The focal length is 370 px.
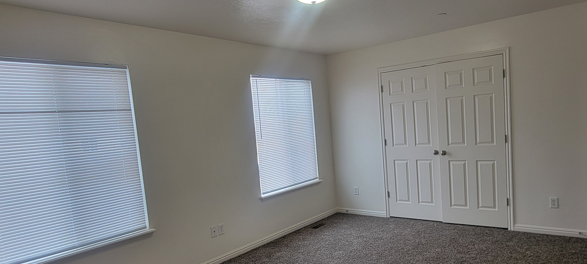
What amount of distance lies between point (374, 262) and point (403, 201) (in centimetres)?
168

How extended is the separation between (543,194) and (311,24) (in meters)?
3.23

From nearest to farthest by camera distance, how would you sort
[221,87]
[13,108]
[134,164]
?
[13,108]
[134,164]
[221,87]

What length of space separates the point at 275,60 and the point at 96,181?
263 cm

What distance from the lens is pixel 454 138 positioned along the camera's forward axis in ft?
15.0

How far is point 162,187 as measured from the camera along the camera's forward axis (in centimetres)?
360

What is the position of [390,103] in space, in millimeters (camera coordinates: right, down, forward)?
(1375, -383, 5132)

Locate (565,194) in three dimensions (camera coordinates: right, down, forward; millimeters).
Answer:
(3013, 699, 3867)

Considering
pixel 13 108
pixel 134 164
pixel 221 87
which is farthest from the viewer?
pixel 221 87

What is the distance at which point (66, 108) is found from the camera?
3065mm

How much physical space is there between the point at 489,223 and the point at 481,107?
4.74 feet

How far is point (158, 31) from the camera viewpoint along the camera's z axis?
3.70 metres

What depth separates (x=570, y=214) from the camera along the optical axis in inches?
151

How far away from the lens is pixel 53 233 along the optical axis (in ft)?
9.53

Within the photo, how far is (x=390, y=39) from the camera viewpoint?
16.0 feet

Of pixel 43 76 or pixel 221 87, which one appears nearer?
pixel 43 76

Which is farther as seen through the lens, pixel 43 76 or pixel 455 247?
pixel 455 247

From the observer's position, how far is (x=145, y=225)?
347cm

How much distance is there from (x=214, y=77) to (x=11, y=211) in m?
2.21

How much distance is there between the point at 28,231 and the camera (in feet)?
9.11

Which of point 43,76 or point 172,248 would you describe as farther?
point 172,248

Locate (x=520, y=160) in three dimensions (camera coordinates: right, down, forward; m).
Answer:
(2.65, 0.34, 4.14)

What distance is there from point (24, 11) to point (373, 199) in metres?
4.51
